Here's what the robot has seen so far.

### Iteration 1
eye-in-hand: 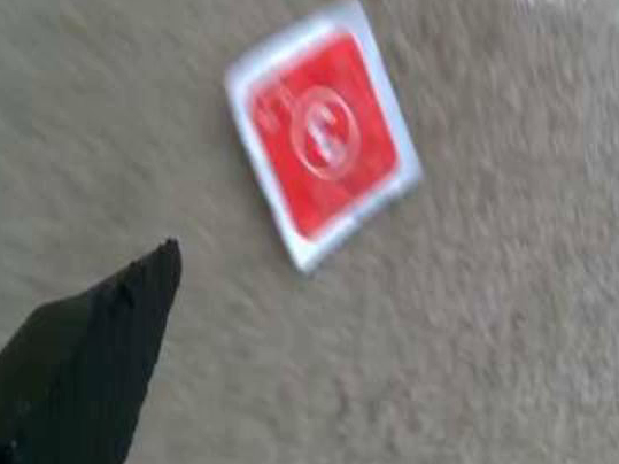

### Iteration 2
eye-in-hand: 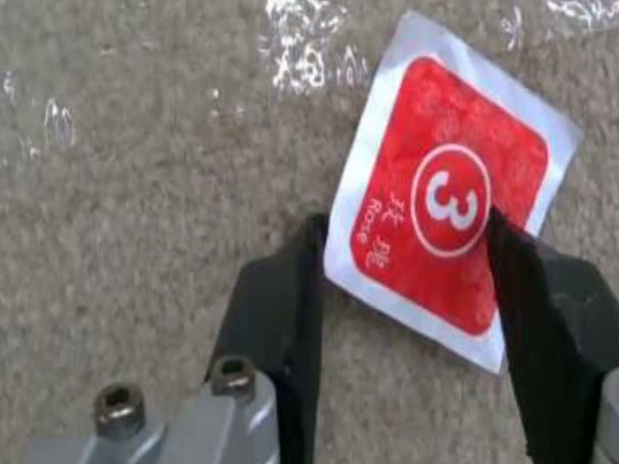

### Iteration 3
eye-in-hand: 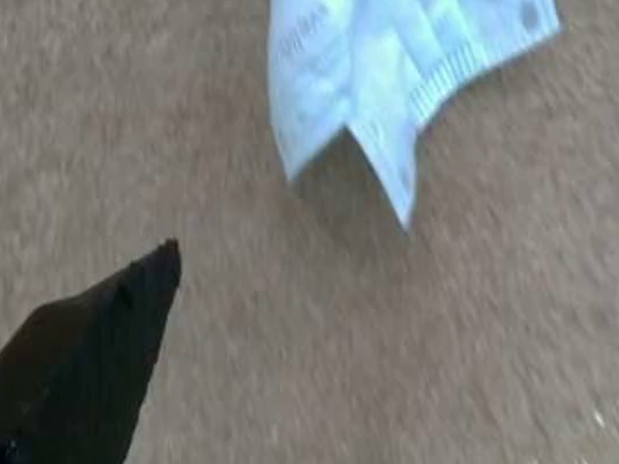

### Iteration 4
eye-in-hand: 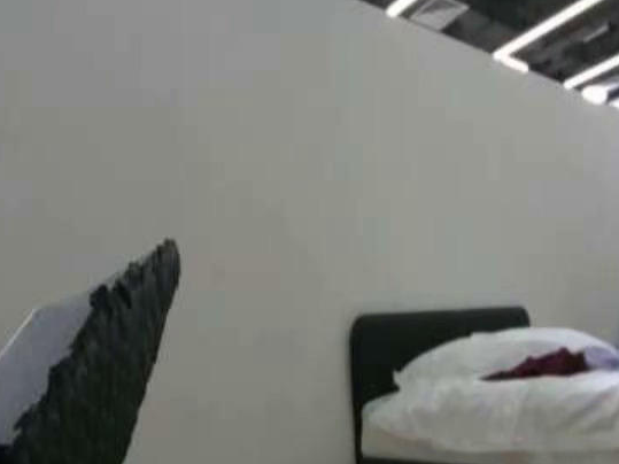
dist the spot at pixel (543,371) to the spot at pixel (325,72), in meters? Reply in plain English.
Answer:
The vector from the spot at pixel (543,371) to the spot at pixel (325,72) has a length of 1.440 meters.
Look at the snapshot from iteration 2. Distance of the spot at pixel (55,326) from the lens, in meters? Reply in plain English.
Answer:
The spot at pixel (55,326) is at a depth of 0.137 meters.
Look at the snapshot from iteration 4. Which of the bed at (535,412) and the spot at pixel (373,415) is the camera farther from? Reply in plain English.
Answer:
Depth comparison of the bed at (535,412) and the spot at pixel (373,415): the farther is the spot at pixel (373,415).
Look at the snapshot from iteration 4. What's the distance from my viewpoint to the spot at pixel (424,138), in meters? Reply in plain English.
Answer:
The range from the camera to the spot at pixel (424,138) is 3.039 meters.
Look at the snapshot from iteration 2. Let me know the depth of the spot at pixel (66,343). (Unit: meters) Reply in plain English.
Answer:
The distance from the camera to the spot at pixel (66,343) comes out to 0.138 meters.
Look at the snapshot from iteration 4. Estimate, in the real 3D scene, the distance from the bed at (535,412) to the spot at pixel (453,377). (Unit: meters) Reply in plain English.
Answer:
The distance of the bed at (535,412) from the spot at pixel (453,377) is about 0.580 meters.
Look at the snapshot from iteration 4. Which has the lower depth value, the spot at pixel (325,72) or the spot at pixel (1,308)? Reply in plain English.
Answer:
Depth-wise, of the spot at pixel (325,72) and the spot at pixel (1,308), the nearer is the spot at pixel (1,308).
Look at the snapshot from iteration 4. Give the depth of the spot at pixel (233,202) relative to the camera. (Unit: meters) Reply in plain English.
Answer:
The estimated depth of the spot at pixel (233,202) from the camera is 2.372 meters.
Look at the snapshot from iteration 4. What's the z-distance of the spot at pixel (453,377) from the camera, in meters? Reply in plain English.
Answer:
The spot at pixel (453,377) sits 2.349 meters from the camera.
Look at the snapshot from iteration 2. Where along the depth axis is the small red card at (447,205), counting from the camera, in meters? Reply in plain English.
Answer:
The z-distance from the camera to the small red card at (447,205) is 0.145 meters.
